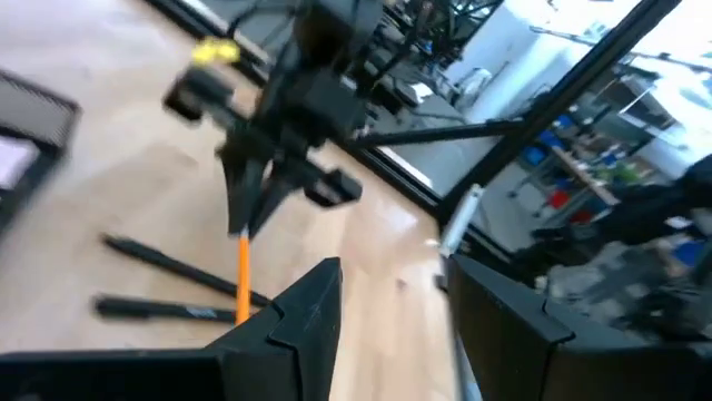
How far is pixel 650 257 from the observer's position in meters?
3.338

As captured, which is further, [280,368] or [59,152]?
[59,152]

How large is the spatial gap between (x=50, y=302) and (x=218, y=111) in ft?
0.545

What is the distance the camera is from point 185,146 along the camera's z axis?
1.322ft

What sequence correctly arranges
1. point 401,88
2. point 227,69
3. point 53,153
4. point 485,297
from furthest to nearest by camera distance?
point 401,88, point 227,69, point 53,153, point 485,297

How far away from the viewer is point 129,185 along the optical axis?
12.53 inches

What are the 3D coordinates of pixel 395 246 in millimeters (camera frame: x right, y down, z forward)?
(55, 64, 546)

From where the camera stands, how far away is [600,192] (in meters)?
3.732

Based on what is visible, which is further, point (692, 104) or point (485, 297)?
point (692, 104)

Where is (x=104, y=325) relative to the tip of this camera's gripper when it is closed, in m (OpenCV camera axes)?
(-0.174, 0.059, 0.119)

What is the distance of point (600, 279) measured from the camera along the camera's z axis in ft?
11.744

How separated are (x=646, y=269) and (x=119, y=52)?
4.184 metres

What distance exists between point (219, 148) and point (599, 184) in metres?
4.453

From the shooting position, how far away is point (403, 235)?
58.7cm

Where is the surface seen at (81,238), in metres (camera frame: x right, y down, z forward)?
(-0.201, 0.025, 0.258)

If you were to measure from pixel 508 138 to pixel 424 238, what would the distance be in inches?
9.08

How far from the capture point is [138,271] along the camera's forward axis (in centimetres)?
26.8

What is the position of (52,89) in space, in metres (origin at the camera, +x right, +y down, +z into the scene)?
(-0.292, -0.109, 0.339)

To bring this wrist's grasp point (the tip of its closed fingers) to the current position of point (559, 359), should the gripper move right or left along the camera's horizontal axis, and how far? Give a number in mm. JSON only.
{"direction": "right", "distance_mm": 21}

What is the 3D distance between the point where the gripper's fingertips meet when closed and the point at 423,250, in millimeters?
498

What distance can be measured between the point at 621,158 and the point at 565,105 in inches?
184.15

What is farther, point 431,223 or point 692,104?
point 692,104

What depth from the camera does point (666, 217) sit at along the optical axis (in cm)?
60.7

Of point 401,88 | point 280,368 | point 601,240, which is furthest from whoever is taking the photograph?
point 401,88

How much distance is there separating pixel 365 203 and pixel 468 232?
27.3 centimetres

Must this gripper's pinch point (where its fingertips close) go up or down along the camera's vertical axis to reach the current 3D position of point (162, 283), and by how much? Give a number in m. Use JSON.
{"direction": "down", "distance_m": 0.042}

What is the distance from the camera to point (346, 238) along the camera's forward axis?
477 mm
